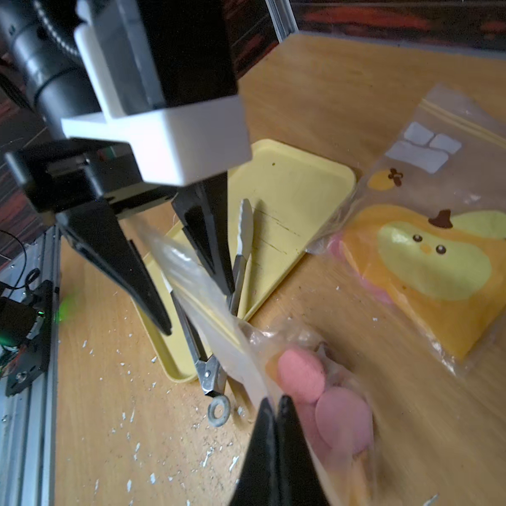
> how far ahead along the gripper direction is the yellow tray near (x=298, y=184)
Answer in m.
0.319
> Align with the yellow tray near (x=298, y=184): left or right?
right
